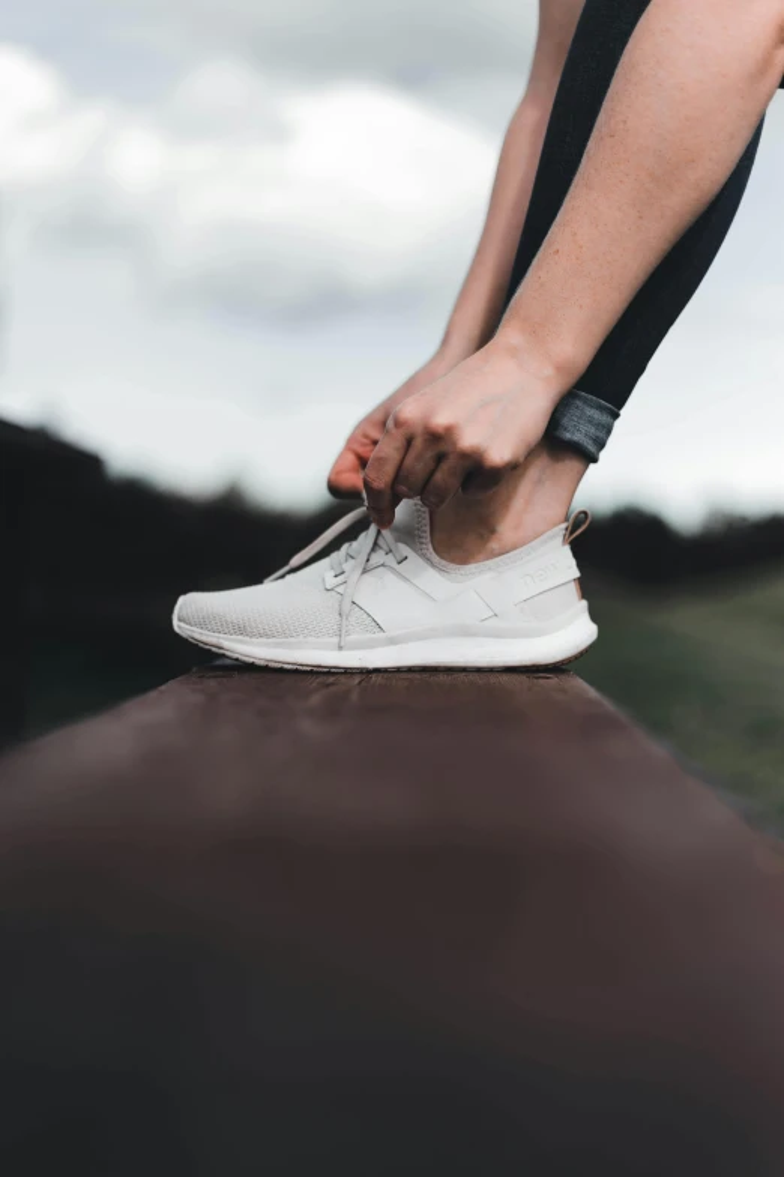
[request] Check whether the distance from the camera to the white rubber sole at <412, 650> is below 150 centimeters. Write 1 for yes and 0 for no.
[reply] 1
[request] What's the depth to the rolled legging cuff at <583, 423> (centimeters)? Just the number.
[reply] 91.5
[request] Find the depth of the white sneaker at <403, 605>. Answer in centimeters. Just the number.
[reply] 94.0
